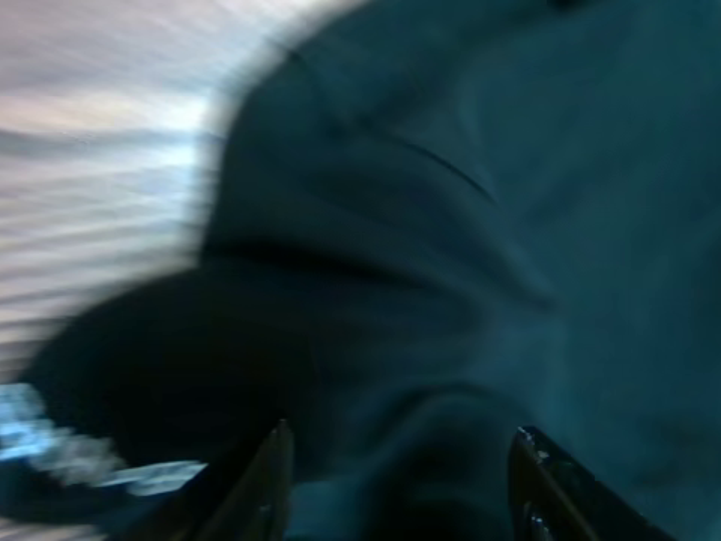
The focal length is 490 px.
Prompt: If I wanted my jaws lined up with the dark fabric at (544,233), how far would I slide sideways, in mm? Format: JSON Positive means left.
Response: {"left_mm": -47}

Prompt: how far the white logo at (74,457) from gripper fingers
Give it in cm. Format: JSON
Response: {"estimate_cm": 8.0}

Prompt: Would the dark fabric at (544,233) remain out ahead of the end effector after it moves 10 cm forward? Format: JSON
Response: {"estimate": false}

